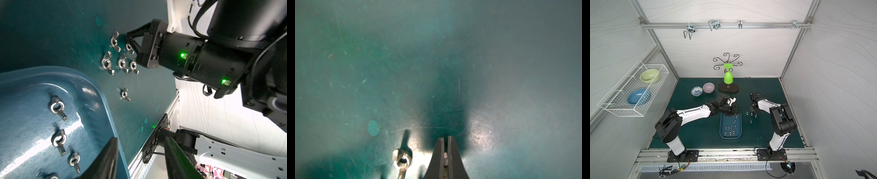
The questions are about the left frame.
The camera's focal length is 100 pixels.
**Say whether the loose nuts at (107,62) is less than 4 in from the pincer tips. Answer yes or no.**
No.

